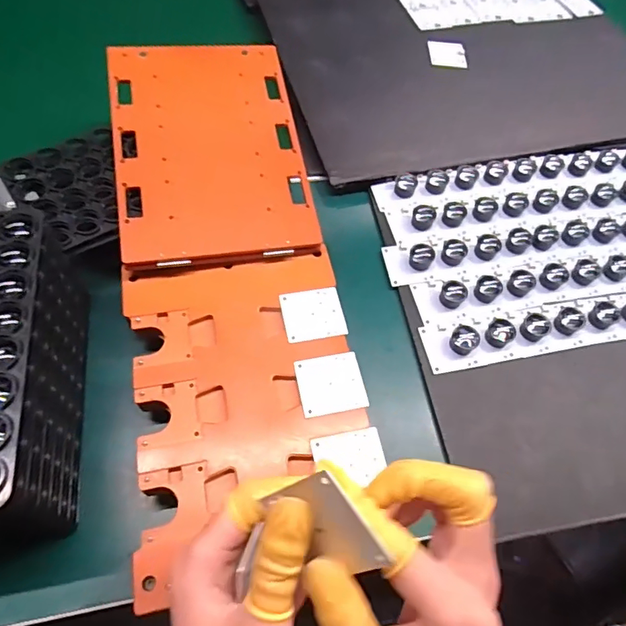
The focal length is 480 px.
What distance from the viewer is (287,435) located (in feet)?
1.110

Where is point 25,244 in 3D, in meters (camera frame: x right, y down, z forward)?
(-0.188, -0.045, 0.316)

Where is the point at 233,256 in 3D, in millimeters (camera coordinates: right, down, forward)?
(-64, -46, 395)

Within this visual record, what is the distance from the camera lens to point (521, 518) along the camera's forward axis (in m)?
0.351

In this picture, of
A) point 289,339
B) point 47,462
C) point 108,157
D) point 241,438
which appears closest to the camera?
point 47,462

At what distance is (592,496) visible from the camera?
36.6cm

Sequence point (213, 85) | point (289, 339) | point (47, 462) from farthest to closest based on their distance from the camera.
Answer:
point (213, 85), point (289, 339), point (47, 462)

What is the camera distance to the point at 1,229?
1.047ft

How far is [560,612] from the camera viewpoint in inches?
30.94

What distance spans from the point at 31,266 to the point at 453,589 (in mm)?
300

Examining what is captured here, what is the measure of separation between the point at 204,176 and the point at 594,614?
0.915 m

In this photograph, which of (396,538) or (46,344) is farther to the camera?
(46,344)

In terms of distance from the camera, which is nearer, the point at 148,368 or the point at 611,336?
the point at 148,368

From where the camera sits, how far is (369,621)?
19.9 centimetres

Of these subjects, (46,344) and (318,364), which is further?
(318,364)

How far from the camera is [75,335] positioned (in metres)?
0.379

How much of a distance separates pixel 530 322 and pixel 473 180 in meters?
0.172

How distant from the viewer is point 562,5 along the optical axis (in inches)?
26.72

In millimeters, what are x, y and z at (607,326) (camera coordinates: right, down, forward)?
(261, 12, 429)

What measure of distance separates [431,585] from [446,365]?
22.0cm

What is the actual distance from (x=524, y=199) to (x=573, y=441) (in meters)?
0.237

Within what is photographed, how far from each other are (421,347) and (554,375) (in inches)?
4.58

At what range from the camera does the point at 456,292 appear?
1.384 ft
